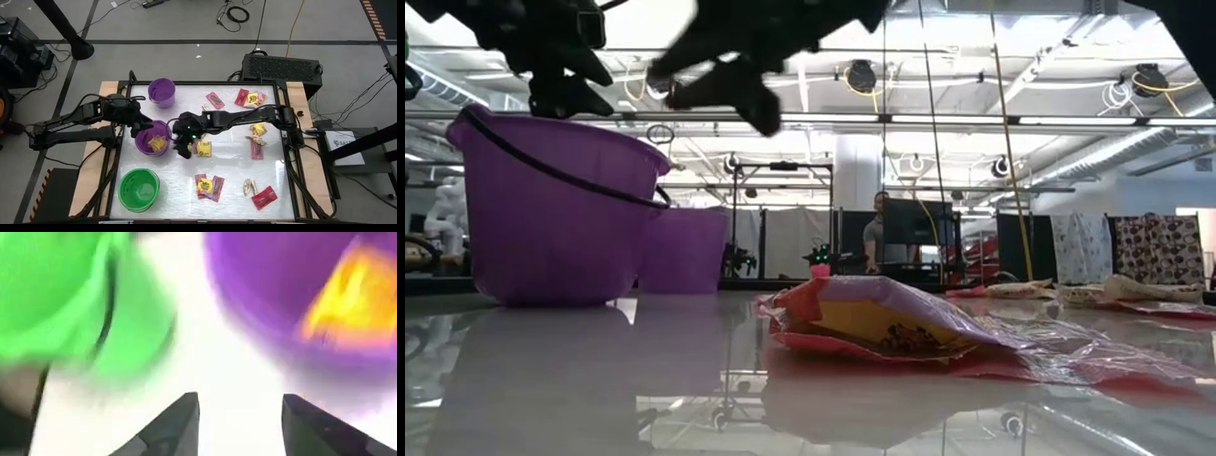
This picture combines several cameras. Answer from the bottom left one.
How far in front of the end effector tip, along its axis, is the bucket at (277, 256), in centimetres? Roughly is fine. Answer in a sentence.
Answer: Along the gripper's pointing direction, the bucket at (277, 256) lies ahead of the fingertips by 14 cm.
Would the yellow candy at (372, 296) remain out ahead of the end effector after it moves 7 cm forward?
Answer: Yes
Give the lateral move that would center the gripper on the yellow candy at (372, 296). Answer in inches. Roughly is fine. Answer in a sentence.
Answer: The left/right displacement of the yellow candy at (372, 296) relative to the tool tip is 4 in to the right.
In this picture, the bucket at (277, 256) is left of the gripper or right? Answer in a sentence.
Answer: To reach the bucket at (277, 256), the hand has to go right.
